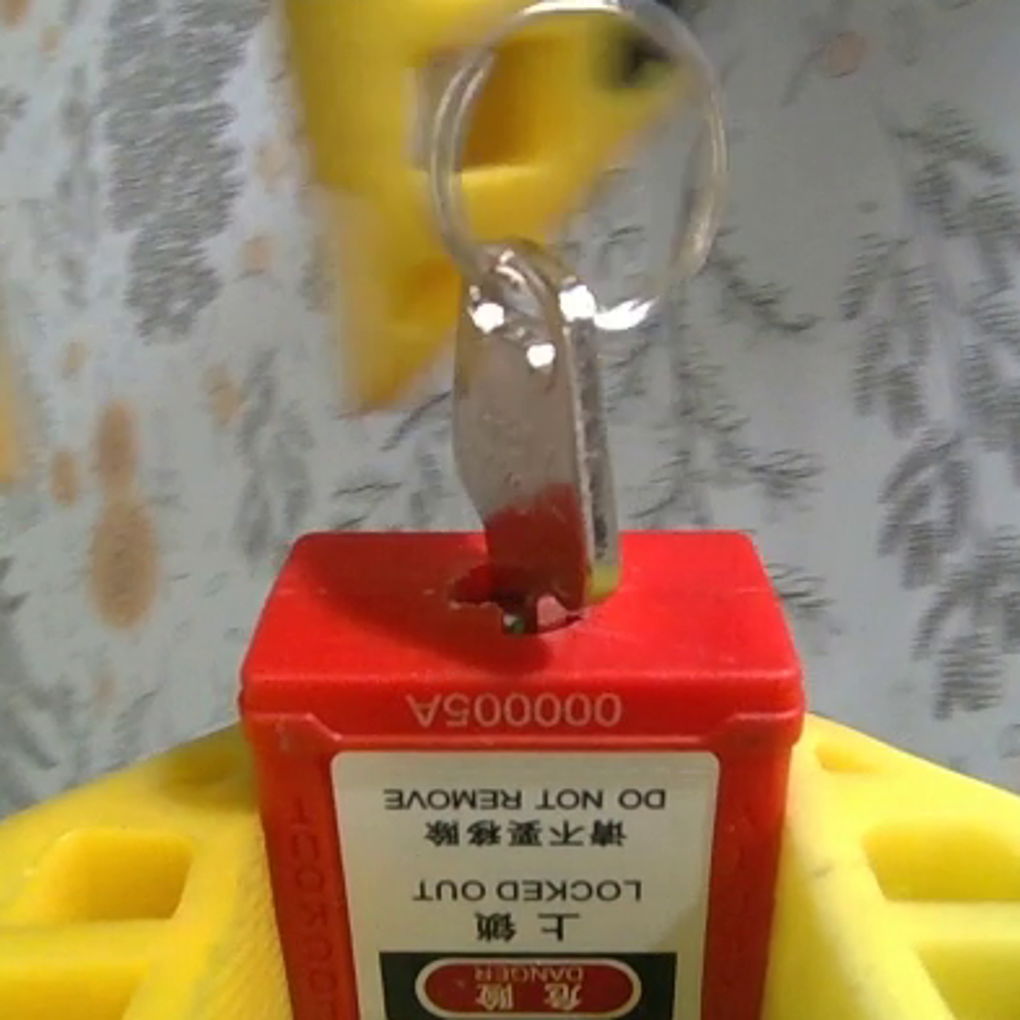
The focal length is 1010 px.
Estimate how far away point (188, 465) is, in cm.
32.9
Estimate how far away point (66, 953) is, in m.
0.059
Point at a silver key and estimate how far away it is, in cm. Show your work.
Position in the image: (530, 424)
Endpoints: (512, 242), (546, 596)
Span in pixels = √((546 - 512)² + (596 - 242)²) = 356 px
Physical span ≈ 2.5 cm
Depth = focal length · physical span / span in pixels = 1010 · 2.5 / 356 = 7.1 cm
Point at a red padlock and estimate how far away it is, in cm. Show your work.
Position in the image: (522, 826)
Endpoints: (258, 777), (785, 777)
Span in pixels = 785 - 258 = 527 px
Physical span ≈ 3.6 cm
Depth = focal length · physical span / span in pixels = 1010 · 3.6 / 527 = 6.9 cm
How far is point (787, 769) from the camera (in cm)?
6.9
